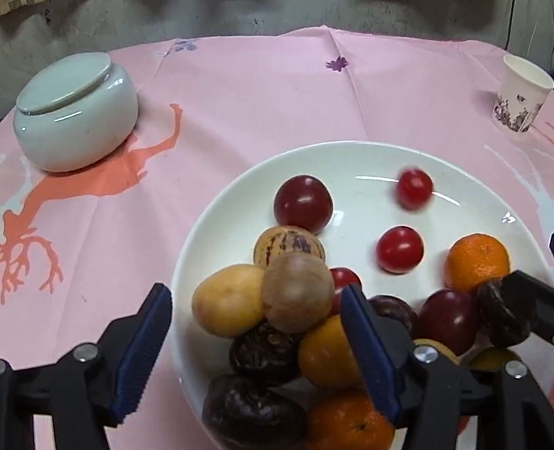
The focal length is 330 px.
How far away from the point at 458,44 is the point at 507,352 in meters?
0.544

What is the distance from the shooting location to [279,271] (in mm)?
153

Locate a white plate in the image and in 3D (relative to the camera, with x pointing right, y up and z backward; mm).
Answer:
(362, 163), at (69, 48, -256)

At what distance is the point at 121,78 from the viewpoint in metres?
0.276

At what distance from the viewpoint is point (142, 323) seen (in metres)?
0.090

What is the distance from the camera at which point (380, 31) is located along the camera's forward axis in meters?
0.841

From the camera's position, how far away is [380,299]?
0.563 ft

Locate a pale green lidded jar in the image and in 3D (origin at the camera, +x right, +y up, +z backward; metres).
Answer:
(76, 120), at (-0.177, 0.091, -0.243)

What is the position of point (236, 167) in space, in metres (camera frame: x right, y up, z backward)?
(-0.034, 0.049, -0.276)

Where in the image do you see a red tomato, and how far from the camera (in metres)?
(414, 188), 0.233 metres

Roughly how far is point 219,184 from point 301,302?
6.03 inches

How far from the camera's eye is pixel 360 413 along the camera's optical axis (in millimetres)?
129

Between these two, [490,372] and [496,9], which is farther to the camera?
[496,9]

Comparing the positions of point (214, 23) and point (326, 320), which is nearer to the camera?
point (326, 320)

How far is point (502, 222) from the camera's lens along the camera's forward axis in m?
0.217

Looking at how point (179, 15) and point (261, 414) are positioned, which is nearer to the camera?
point (261, 414)

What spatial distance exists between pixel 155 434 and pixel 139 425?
11 millimetres

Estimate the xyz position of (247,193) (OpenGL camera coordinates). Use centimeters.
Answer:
(-2.0, 2.2, -22.9)

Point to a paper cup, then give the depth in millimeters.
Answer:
(522,104), 282 millimeters

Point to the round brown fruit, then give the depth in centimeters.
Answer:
(296,292), 14.5 centimeters

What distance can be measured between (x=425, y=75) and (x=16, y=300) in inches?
20.11

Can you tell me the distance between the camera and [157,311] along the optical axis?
0.101 metres
